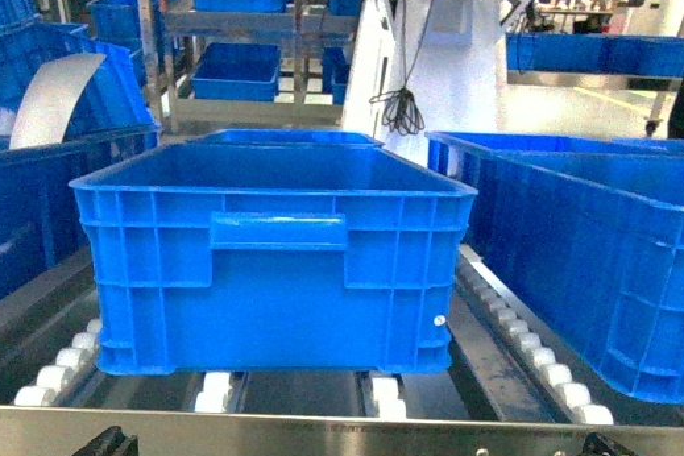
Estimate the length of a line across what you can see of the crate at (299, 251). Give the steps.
Physical size ≈ 29.3 cm
Edge pixels: (91, 253), (458, 251)
Size in the image = √((458 − 91)² + (253 − 251)²) = 367 px
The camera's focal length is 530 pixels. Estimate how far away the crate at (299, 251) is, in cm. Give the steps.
Depth = focal length × physical size / size in the image = 530 × 29.3 / 367 = 42.3 cm
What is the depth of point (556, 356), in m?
0.570
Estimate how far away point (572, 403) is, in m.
0.460
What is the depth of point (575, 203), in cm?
53.1
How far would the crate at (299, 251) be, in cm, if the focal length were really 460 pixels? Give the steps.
Depth = focal length × physical size / size in the image = 460 × 29.3 / 367 = 36.7 cm
